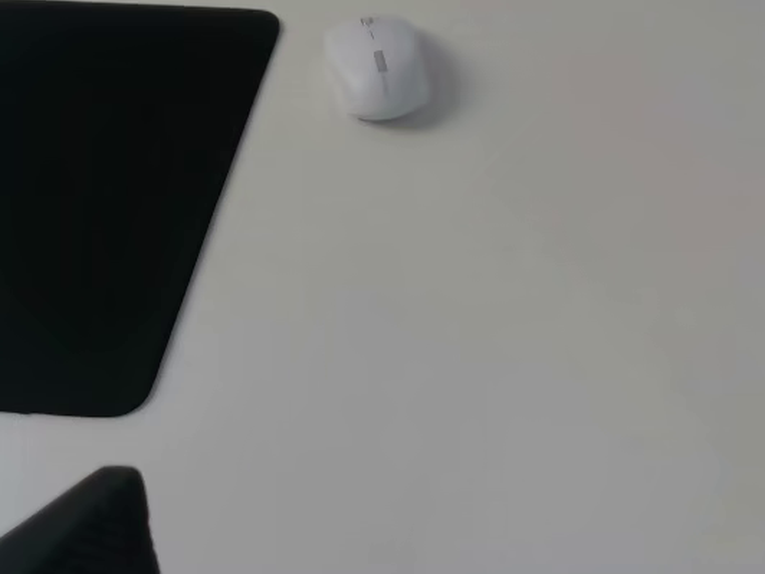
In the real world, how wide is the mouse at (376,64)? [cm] 5.7 centimeters.
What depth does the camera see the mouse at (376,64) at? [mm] 527 millimeters.
